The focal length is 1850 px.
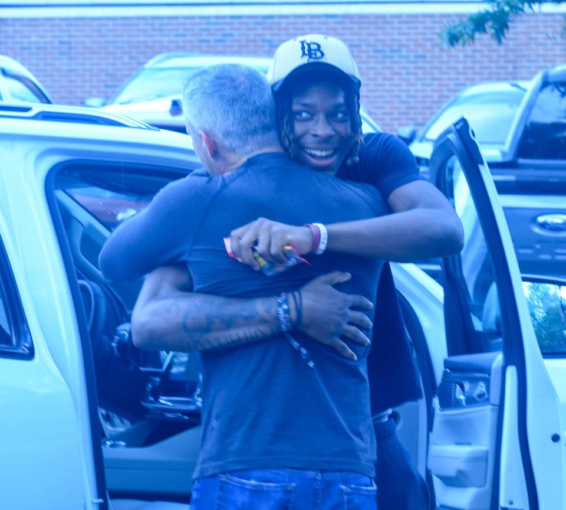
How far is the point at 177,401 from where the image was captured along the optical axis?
5.64 metres

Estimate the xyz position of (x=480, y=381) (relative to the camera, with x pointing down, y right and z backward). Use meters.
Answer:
(0.32, 0.49, -4.61)

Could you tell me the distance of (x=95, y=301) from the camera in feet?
19.8

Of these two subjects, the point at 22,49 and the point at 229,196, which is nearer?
the point at 229,196

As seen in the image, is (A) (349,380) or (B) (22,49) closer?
(A) (349,380)

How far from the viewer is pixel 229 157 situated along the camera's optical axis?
155 inches

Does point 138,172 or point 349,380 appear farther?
point 138,172

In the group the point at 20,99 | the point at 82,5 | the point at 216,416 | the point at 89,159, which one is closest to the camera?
the point at 216,416

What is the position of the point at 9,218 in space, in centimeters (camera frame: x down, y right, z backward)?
(-9, -65, -436)

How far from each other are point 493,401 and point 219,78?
1052mm

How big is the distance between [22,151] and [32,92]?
33.3 feet

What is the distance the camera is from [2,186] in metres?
4.42

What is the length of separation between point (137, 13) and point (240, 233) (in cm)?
2452

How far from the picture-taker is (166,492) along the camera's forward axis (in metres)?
5.58

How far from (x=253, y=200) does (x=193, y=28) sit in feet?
79.9

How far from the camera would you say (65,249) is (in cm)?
445

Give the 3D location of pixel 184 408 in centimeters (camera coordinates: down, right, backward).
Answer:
(46, -30, -556)

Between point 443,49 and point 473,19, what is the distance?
38.5 ft

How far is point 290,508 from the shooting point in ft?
11.9

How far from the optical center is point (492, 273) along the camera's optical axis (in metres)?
5.06

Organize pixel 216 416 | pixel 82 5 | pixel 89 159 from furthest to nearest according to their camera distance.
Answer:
pixel 82 5
pixel 89 159
pixel 216 416

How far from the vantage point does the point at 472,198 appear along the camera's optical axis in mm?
4637

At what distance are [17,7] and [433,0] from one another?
20.7ft
